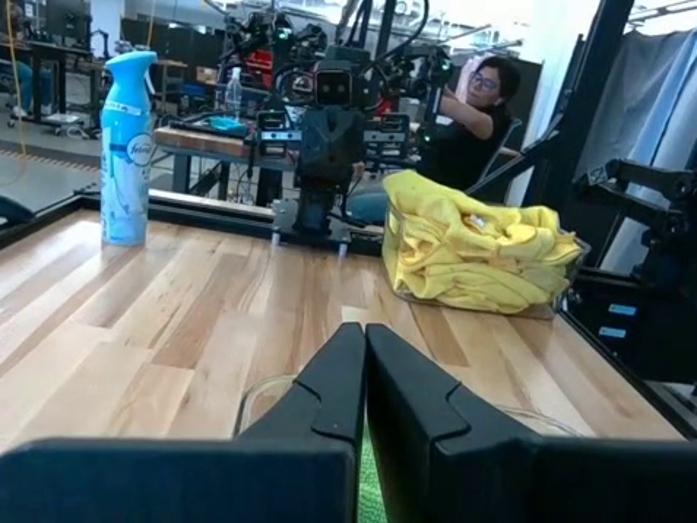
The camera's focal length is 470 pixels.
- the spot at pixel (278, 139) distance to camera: 23.9 in
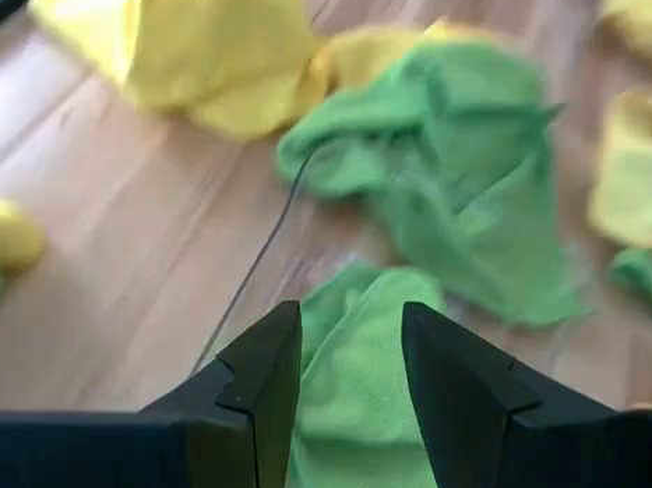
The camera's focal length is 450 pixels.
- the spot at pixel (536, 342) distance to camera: 13.5 in
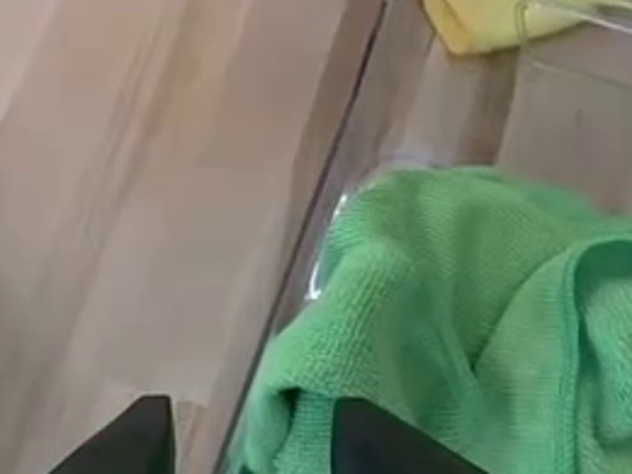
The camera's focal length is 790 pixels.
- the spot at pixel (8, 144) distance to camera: 13.8 in
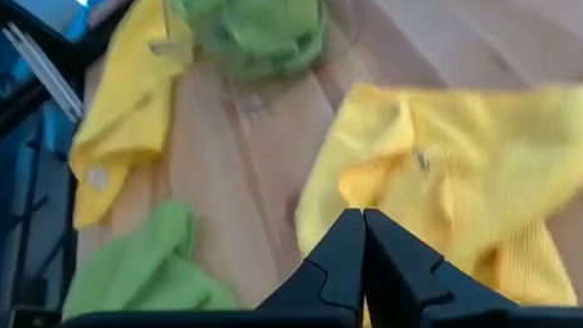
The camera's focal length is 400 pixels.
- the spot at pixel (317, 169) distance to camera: 12.6 in
